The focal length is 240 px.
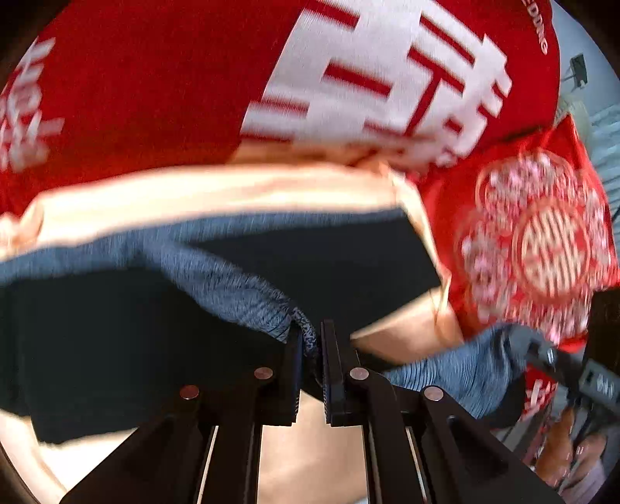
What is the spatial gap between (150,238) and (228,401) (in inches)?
7.68

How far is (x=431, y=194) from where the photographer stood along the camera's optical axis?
0.354 m

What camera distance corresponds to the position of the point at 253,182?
0.828ft

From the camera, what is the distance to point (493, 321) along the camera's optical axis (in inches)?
10.47

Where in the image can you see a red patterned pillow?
[543, 240]

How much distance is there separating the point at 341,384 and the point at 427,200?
364 mm

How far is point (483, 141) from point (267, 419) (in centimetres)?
43.6

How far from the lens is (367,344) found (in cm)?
24.9

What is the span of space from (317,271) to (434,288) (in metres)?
0.187

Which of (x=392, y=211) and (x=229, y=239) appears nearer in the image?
(x=229, y=239)

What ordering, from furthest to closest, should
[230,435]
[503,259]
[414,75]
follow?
[503,259]
[414,75]
[230,435]

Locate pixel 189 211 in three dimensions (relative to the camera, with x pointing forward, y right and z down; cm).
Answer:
(21.8, -12.7, -5.1)

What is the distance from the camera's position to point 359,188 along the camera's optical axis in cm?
31.2

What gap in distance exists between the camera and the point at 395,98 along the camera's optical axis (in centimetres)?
20.1

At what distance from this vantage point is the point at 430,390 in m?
0.068

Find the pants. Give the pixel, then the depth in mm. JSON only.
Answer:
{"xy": [318, 256], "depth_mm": 258}

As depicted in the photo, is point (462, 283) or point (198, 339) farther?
point (462, 283)

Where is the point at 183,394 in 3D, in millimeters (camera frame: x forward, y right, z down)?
(66, -46, 47)

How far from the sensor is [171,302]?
0.191 metres
